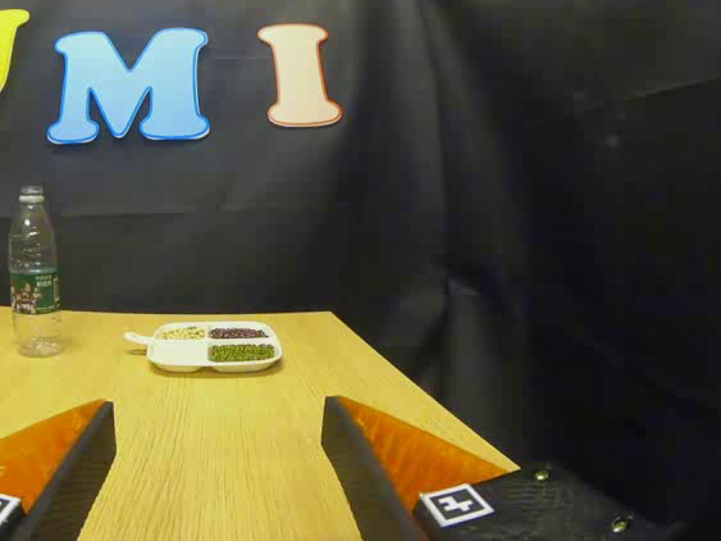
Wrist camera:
Relative to the camera, the surface at <497, 291> sits at a depth of 88.2 centimetres.
The offset in depth of the surface at <64, 104> relative to the tabletop at <215, 480> is 40.5 centimetres.
Between the surface at <204, 189> and the surface at <391, 151>, the one that lies farther from the camera is the surface at <391, 151>.
Along the camera's viewing axis, the surface at <192, 31> is 74.1 centimetres out.
Going straight from the surface at <416, 13> to the surface at <192, 31> covers 56.7 centimetres.
The camera sees the surface at <416, 13> at a depth of 88.5 centimetres.
